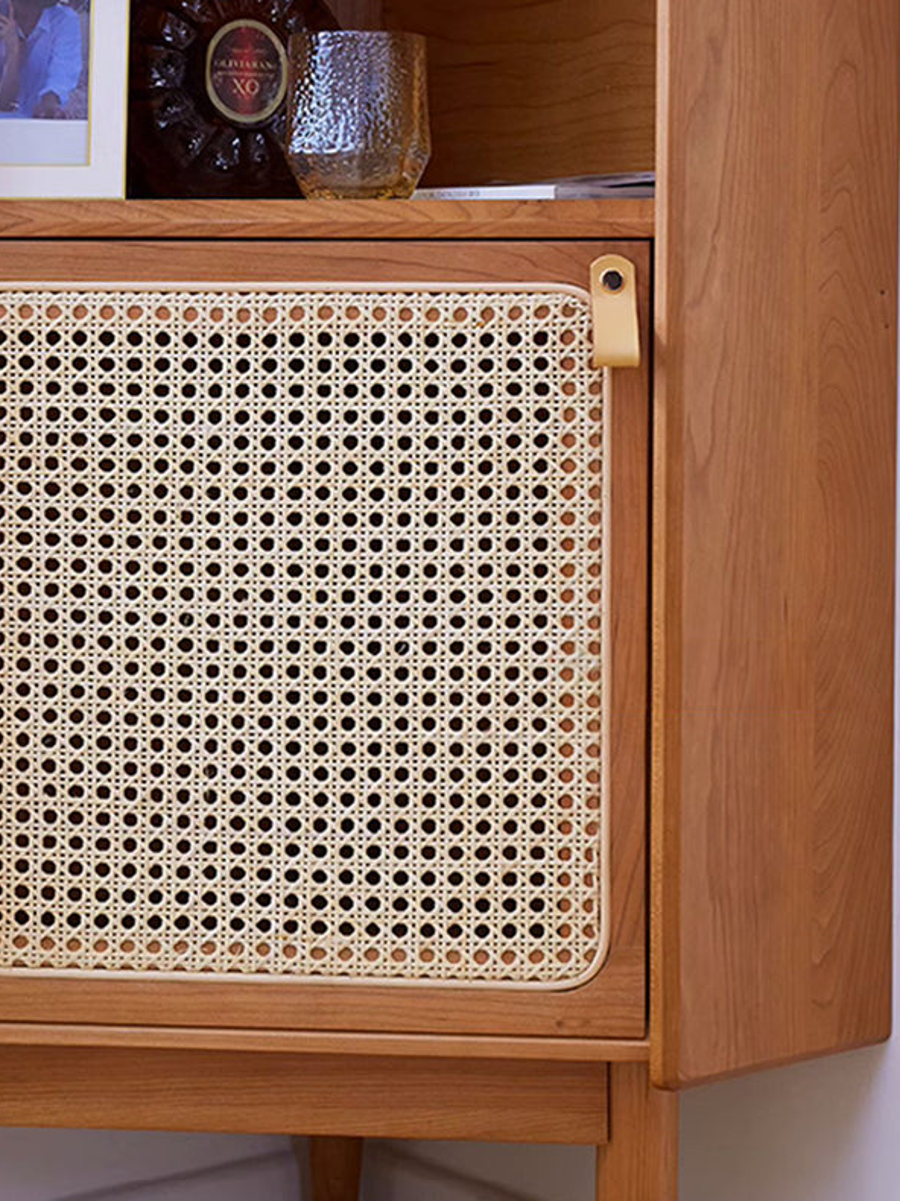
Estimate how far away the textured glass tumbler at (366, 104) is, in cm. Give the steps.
Endpoints: (357, 30), (357, 200)
Physical size ~ 8.7 cm
Apparent size = 200 - 30 = 170 px
Focal length ~ 3420 px
Depth = focal length * physical size / apparent size = 3420 * 8.7 / 170 = 175.0 cm
